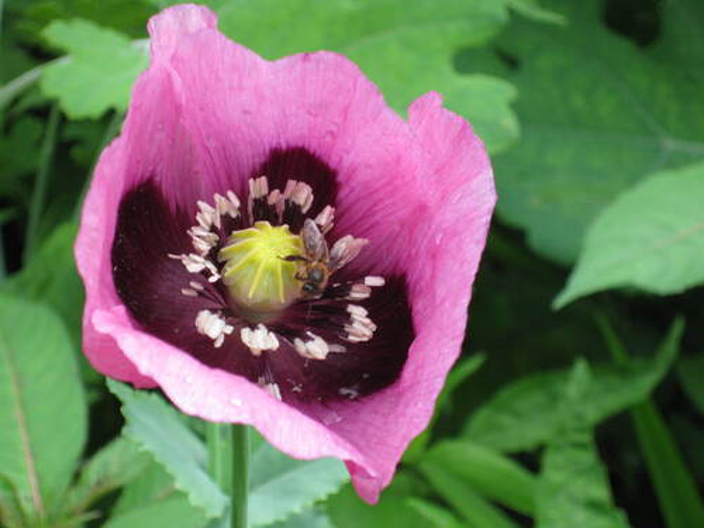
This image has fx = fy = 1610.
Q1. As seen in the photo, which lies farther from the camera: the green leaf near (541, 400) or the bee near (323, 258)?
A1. the green leaf

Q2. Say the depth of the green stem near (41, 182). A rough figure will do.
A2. 44 cm

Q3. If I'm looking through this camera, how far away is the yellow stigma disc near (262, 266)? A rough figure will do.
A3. 30 cm

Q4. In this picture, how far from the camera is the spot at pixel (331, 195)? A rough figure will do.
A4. 31 cm

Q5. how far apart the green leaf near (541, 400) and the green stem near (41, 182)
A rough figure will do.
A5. 15 cm

